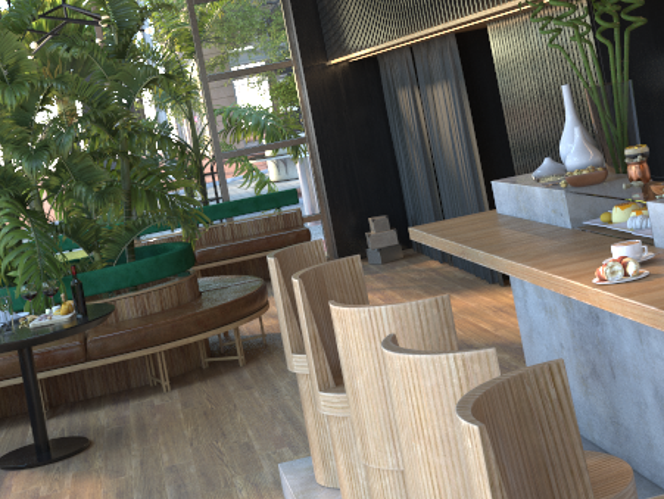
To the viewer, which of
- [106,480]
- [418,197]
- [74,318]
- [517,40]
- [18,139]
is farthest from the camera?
[418,197]

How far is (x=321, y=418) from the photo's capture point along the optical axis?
218 inches

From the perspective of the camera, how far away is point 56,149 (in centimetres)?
908

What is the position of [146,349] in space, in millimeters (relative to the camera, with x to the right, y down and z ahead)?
(-1215, 644, 8745)

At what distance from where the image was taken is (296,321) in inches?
218

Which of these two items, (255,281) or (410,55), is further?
(410,55)

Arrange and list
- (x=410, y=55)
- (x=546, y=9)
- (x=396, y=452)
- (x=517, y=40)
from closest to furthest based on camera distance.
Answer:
(x=396, y=452) < (x=546, y=9) < (x=517, y=40) < (x=410, y=55)

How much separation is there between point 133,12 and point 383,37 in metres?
2.10

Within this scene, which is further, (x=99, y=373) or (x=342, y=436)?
(x=99, y=373)

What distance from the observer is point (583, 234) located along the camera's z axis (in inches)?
195

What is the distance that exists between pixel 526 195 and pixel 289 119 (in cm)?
812

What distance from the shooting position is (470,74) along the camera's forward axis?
412 inches

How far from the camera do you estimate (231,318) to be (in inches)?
358

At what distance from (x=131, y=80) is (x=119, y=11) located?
1.93 feet

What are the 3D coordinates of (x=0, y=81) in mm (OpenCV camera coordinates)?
(-2346, -1181, 9162)

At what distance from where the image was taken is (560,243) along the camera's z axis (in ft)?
15.9

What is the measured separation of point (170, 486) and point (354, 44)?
6120 millimetres

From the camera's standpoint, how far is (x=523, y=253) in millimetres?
4759

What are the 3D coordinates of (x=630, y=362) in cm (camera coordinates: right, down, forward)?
(108, 40, 486)

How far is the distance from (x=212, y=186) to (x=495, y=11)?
6564mm

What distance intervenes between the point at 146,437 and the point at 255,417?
0.63 metres

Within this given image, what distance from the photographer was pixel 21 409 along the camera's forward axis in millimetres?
9090
